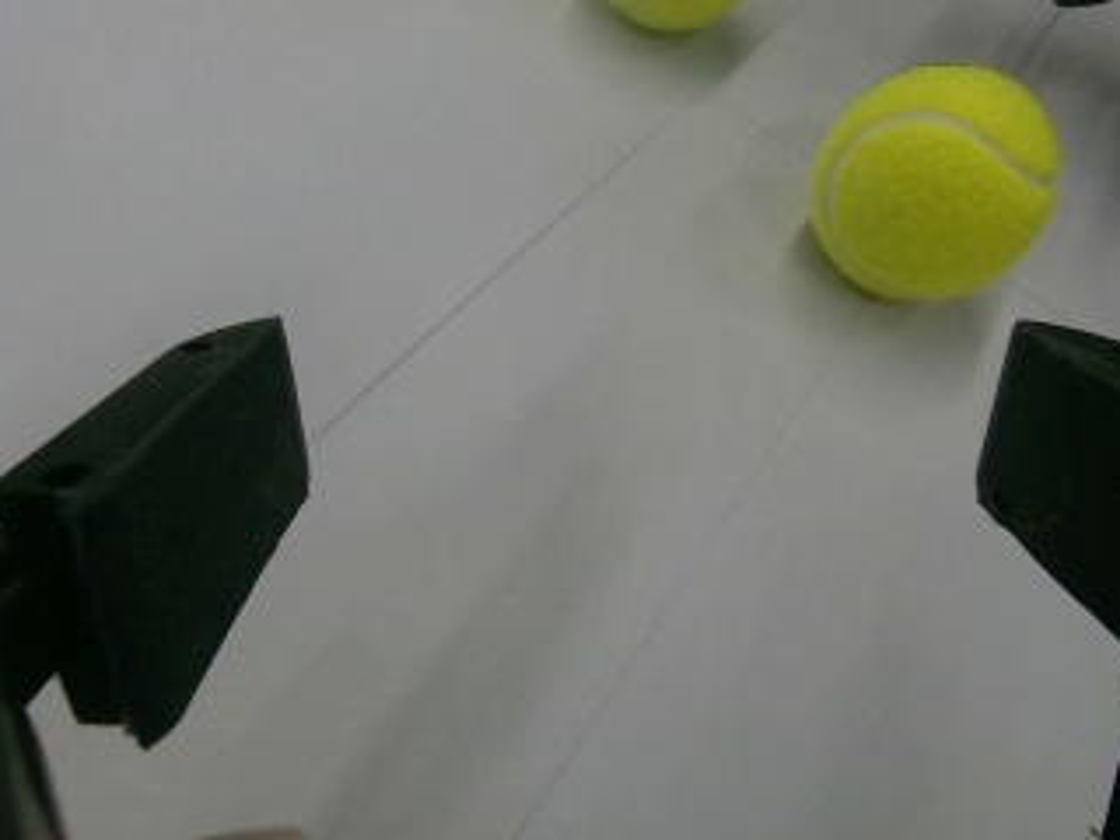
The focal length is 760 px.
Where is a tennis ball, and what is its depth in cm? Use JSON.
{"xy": [936, 159], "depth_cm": 19.4}
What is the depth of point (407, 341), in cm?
20.1
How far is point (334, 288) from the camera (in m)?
0.20
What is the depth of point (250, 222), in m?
0.21
